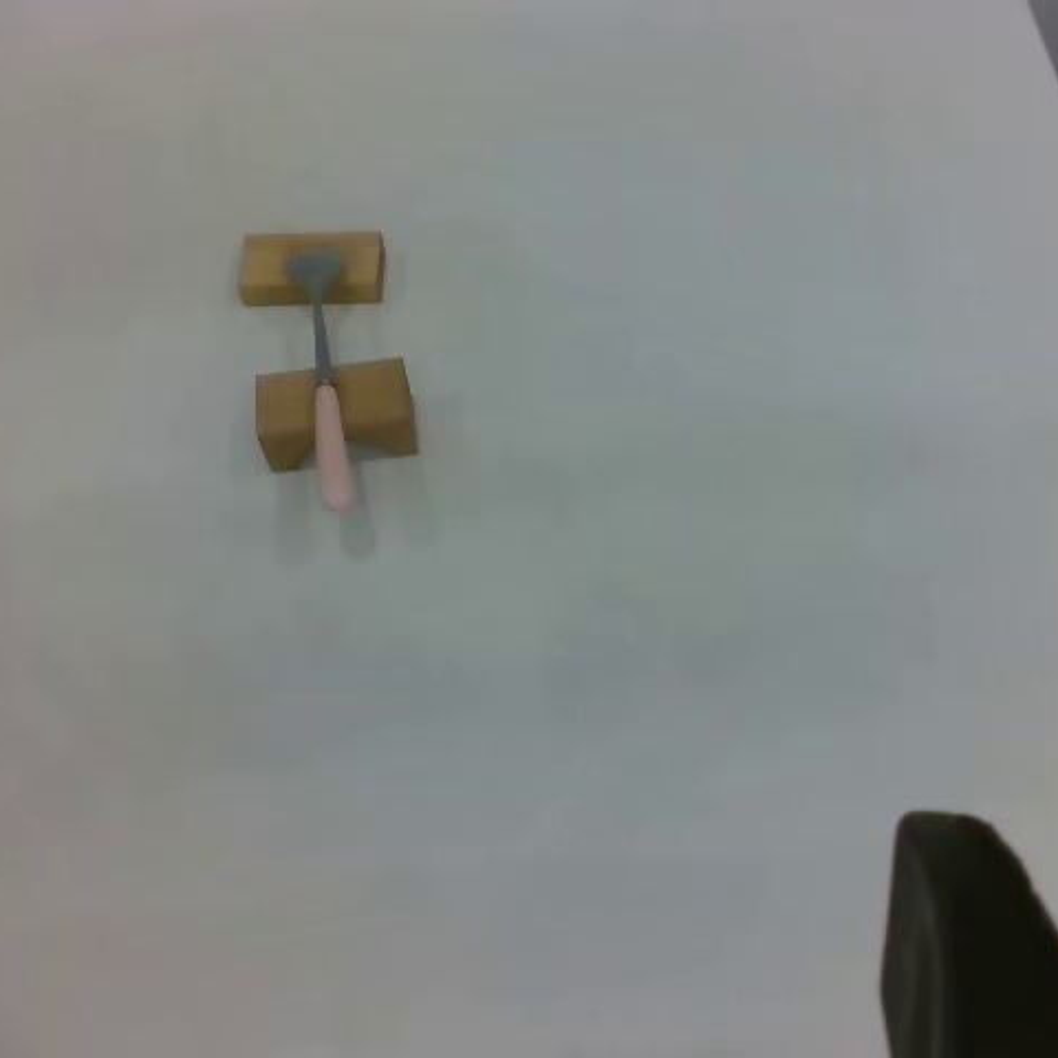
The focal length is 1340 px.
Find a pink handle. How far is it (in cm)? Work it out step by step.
Pixel: (333, 461)
Endpoints: (319, 387), (342, 510)
Apparent size = sqrt((342 - 319)^2 + (510 - 387)^2) = 125 px
Actual size: about 5.1 cm
Depth = focal length * actual size / apparent size = 1340 * 5.1 / 125 = 54.7 cm
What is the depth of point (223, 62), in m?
0.648
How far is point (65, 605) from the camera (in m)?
0.509
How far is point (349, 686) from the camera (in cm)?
49.2
